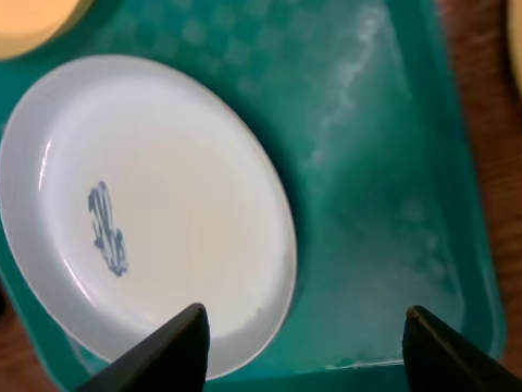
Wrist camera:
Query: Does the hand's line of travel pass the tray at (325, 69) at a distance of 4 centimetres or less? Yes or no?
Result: no
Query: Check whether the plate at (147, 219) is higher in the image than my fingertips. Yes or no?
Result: yes
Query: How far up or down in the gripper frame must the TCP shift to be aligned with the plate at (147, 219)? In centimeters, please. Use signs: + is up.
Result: -2.9
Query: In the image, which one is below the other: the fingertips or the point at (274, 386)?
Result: the point at (274, 386)
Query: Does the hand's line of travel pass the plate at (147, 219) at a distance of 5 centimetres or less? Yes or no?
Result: no
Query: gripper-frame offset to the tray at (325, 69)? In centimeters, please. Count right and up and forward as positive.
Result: (0.9, 5.6, 10.2)
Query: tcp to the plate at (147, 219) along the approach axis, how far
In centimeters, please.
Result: 11.1
